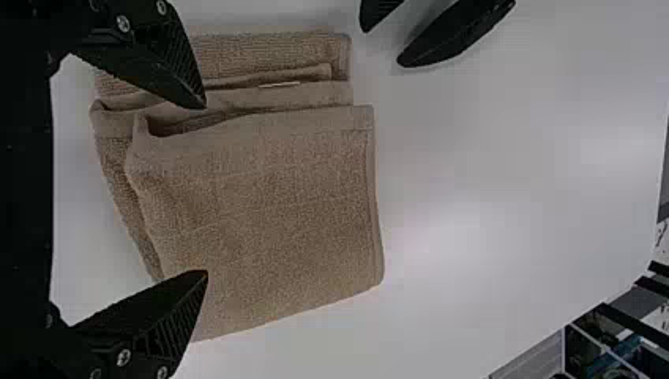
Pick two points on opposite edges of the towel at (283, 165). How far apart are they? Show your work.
Actual size ≈ 18.2 cm
Edge pixels: (121, 216), (373, 137)
Apparent size = √((373 - 121)² + (216 - 137)²) = 264 px
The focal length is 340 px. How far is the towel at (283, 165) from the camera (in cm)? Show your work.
Distance from the camera = focal length × actual size / apparent size = 340 × 18.2 / 264 = 23.4 cm
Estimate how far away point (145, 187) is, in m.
0.209
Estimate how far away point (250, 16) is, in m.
0.241
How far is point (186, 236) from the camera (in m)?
0.226
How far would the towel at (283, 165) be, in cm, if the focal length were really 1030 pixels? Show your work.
Distance from the camera = focal length × actual size / apparent size = 1030 × 18.2 / 264 = 71.0 cm
